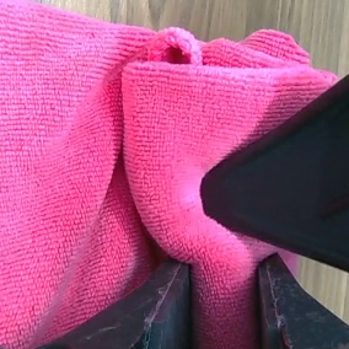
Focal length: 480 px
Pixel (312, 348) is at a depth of 7 cm.
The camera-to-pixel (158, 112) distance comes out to 13 cm.
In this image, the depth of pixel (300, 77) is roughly 13 cm.
